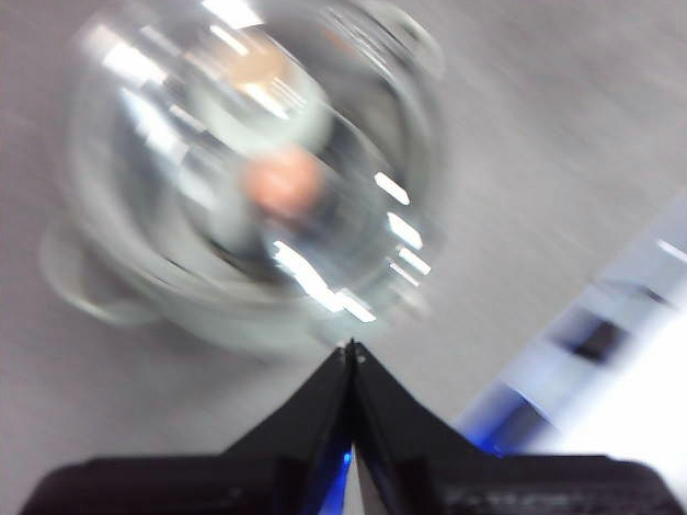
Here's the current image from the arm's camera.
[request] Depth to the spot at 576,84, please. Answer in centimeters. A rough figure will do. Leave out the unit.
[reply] 54
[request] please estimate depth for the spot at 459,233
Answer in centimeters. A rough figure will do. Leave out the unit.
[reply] 47
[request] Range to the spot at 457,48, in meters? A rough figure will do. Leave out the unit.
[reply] 0.54
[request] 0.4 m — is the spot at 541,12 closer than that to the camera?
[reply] no
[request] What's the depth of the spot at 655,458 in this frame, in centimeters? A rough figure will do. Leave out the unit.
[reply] 41
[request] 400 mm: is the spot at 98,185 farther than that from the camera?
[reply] no
